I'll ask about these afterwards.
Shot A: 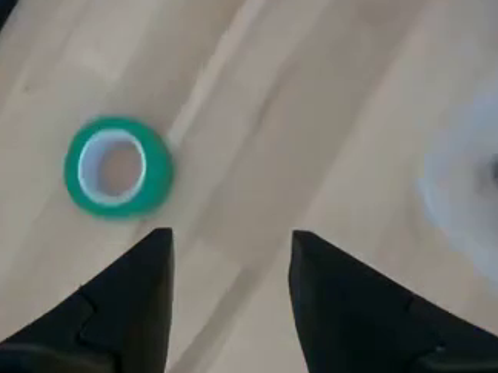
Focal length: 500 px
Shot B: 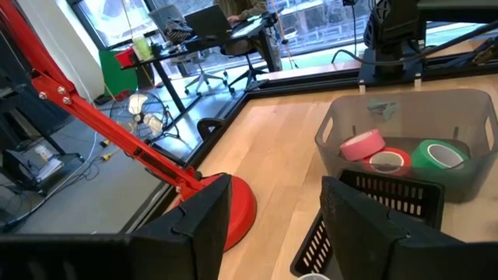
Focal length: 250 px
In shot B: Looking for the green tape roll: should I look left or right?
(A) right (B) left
A
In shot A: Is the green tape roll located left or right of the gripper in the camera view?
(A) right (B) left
B
